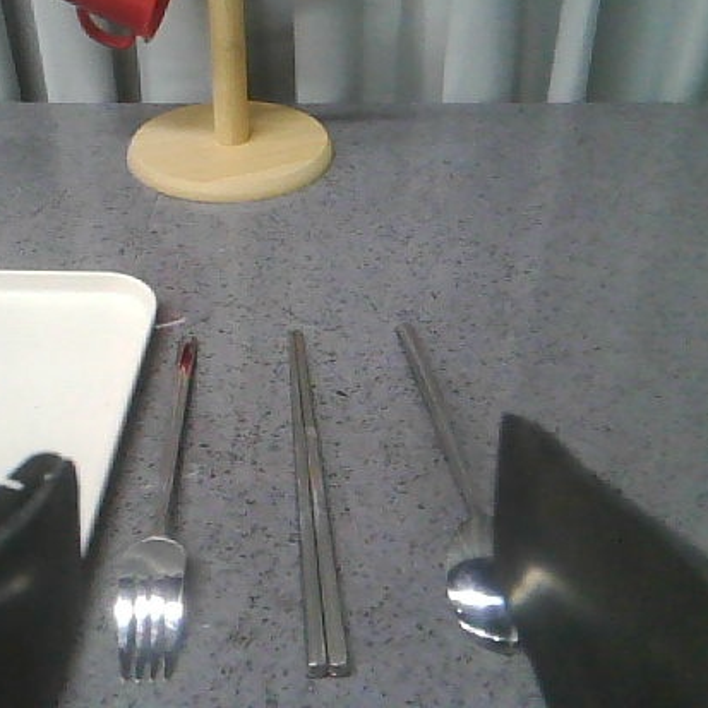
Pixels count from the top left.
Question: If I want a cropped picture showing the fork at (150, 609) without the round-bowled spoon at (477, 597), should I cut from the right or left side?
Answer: Right

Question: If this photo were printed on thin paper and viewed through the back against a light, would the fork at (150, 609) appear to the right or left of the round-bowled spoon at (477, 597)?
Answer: Right

